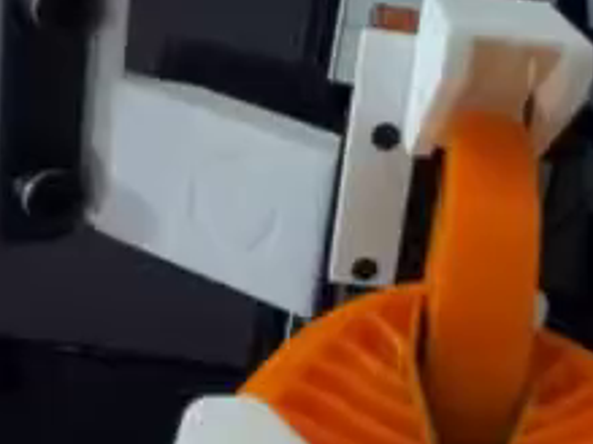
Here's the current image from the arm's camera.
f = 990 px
The spot at (285, 174) to the spot at (337, 166), how far, in meters? -> Around 0.02 metres.
The spot at (109, 364) to the spot at (288, 23), how far, in meters? -> Around 0.80 metres.
The spot at (120, 366) to the spot at (591, 188), how far, in meters? -> Around 1.41 metres.
quick check: the spot at (288, 23) or the spot at (93, 372) closer to cam? -> I'd say the spot at (93, 372).
The spot at (285, 174) is how far from the camera, in meters? -> I'd say 0.30 metres.
Does the camera see the spot at (337, 166) at a greater distance than the spot at (109, 364)? Answer yes or no. -> No.
Quick one: the spot at (591, 188) or the spot at (120, 366), which is farther out from the camera? -> Probably the spot at (120, 366).
